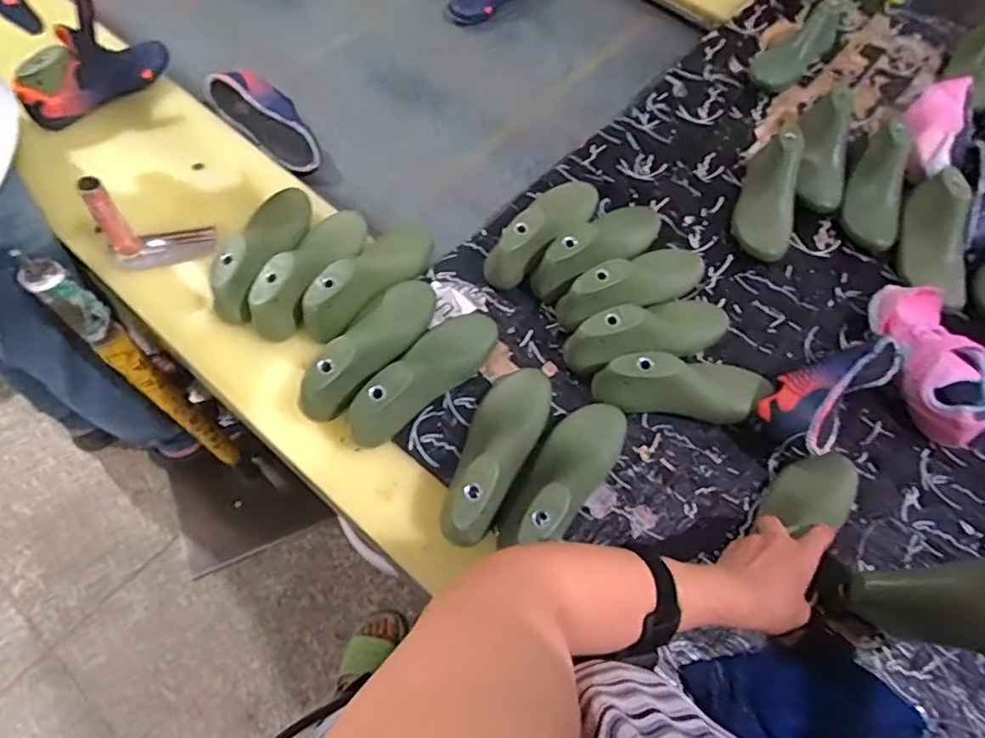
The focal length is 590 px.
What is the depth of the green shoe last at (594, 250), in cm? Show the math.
Opposite edges: (529, 286), (658, 214)
True size ≈ 19.3 cm
Size in the image = sqrt((658 - 529)^2 + (286 - 214)^2) = 148 px
Depth = focal length * true size / size in the image = 590 * 19.3 / 148 = 76.9 cm
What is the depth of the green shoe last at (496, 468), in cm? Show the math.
Opposite edges: (539, 369), (444, 537)
True size ≈ 19.9 cm
Size in the image = sqrt((539 - 444)^2 + (537 - 369)^2) = 193 px
Depth = focal length * true size / size in the image = 590 * 19.9 / 193 = 60.8 cm
